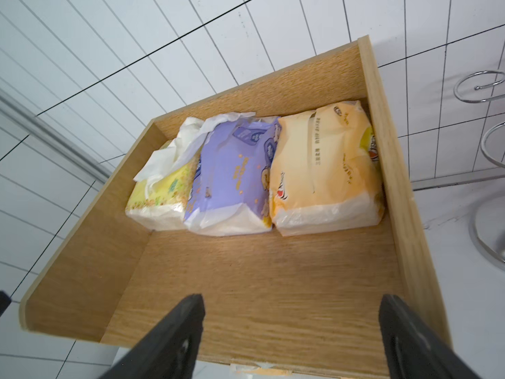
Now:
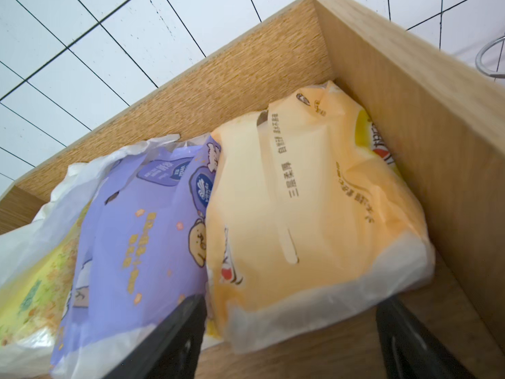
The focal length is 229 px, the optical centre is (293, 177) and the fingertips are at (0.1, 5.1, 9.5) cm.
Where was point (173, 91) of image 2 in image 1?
[259, 85]
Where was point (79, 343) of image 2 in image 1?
[206, 208]
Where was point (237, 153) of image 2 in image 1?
[294, 137]
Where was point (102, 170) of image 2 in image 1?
[214, 127]
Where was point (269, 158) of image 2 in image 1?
[310, 144]
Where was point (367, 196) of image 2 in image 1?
[351, 172]
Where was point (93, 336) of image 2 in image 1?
[214, 206]
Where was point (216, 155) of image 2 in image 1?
[278, 132]
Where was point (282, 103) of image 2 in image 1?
[325, 111]
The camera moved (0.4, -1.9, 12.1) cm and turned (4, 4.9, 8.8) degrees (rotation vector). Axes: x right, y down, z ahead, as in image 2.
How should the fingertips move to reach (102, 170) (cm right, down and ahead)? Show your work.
Match in image 1: (214, 127)
Lens distortion: small
Corrected for the turn = (214, 127) rotated by (-4, -4.9, -8.8) degrees = (187, 156)
Parallax in x = 187 − 102 = 85 px
Pixels from centre = 187 − 293 = -106 px
Depth = (focal length × move right − pixels from centre × move ahead) ÷ parallax = (229 × 0.4 − (-106) × 12.1) ÷ 85 = (91.6 − (-1282.6)) ÷ 85 = 1374.2 ÷ 85 = 16.2 cm
Right of the camera = (x − centre x) × depth ÷ focal length = (102 − 293) × 16.2 ÷ 229 = -13.5 cm
Down from the camera = (y − centre y) × depth ÷ focal length = (170 − 177) × 16.2 ÷ 229 = -0.5 cm
Offset = (right, down, depth) − fingertips = (-13.5, -0.5, 16.2) − (0.1, 5.1, 9.5) = (-13.6, -5.6, 6.7) cm
Between the fingers? no
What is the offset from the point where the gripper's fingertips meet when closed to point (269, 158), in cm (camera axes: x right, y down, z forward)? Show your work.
Match in image 1: (310, 144)
Lens distortion: small, but non-square pixels can throw off triangulation
Estimated depth ≈ 12.4 cm
Right of the camera = (x − centre x) × depth ÷ focal length = (269 − 293) × 12.4 ÷ 229 = -1.3 cm
Down from the camera = (y − centre y) × depth ÷ focal length = (158 − 177) × 12.4 ÷ 229 = -1.0 cm
Offset = (right, down, depth) − fingertips = (-1.3, -1.0, 12.4) − (0.1, 5.1, 9.5) = (-1.4, -6.1, 2.9) cm
Between the fingers? no
